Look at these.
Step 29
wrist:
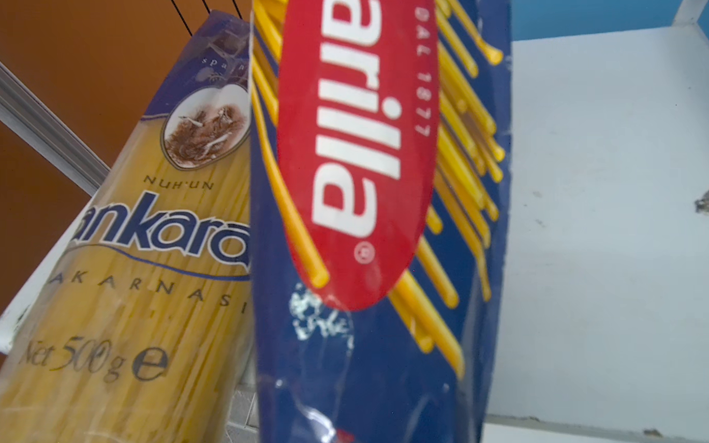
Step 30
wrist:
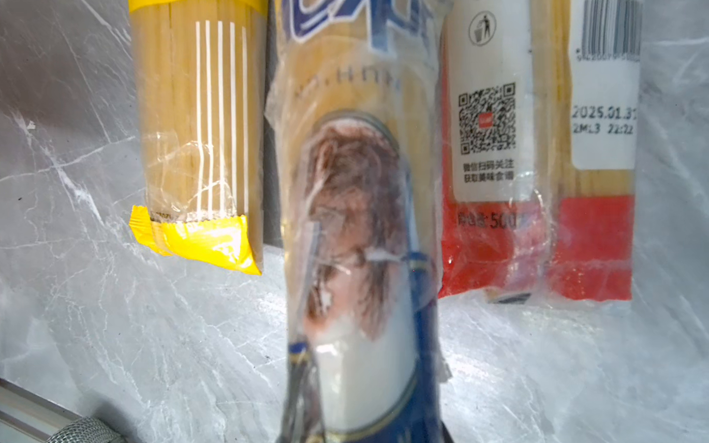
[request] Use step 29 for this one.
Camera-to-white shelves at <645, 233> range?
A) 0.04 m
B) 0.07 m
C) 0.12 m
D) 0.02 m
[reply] C)
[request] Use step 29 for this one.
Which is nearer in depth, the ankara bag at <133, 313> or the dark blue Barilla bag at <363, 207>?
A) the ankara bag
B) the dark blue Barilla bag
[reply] B)
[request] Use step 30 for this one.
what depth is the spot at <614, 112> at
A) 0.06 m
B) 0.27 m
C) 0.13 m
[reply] C)
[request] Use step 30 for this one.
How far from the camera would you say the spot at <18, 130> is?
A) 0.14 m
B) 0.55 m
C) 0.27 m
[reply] C)
